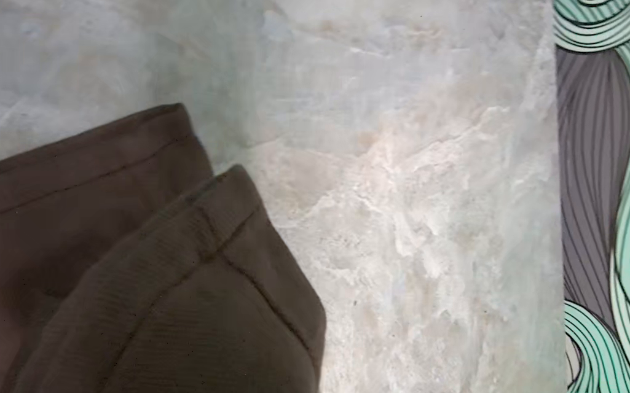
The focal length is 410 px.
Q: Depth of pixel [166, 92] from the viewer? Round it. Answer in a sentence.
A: The range from the camera to pixel [166, 92] is 21 centimetres.
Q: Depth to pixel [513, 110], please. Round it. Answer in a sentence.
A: The depth of pixel [513, 110] is 46 centimetres.
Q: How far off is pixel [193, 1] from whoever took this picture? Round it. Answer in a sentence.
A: Relative to the camera, pixel [193, 1] sits at a depth of 22 centimetres.
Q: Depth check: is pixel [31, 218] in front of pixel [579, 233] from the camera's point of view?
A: Yes
